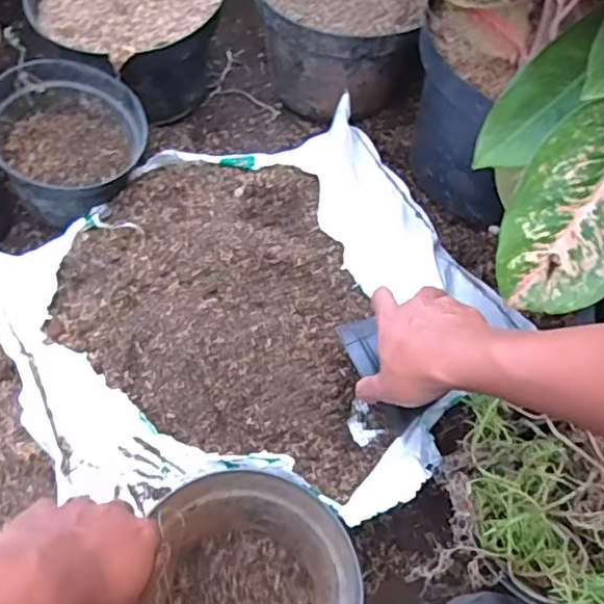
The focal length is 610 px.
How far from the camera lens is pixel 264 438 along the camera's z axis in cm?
57.4

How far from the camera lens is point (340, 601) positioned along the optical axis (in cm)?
47.7

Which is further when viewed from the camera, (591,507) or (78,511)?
(591,507)

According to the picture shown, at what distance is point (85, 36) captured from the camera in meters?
0.723

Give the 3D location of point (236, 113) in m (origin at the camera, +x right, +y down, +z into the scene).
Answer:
(-0.090, -0.256, 0.845)

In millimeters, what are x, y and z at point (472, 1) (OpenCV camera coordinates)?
(136, -240, 509)

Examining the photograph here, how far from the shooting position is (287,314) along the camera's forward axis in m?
0.672

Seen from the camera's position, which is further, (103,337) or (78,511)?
(103,337)

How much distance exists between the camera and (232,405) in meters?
0.561

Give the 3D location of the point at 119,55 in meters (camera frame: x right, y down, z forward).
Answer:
(-0.201, -0.269, 0.676)

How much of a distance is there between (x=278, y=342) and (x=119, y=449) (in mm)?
196

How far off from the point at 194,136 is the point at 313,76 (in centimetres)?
18.0

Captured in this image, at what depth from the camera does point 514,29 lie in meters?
0.561

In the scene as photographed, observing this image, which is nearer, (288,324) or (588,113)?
(588,113)

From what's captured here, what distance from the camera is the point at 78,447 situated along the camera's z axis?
54.7cm

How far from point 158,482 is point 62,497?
9.4cm

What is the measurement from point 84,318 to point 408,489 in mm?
334

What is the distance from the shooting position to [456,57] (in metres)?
0.635

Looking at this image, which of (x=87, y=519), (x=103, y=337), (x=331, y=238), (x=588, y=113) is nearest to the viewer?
(x=87, y=519)

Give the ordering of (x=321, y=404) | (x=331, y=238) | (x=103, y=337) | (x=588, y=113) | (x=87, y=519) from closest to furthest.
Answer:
(x=87, y=519), (x=588, y=113), (x=103, y=337), (x=321, y=404), (x=331, y=238)

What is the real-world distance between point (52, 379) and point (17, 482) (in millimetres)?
114

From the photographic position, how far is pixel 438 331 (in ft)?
1.458

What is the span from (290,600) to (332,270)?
1.127 ft
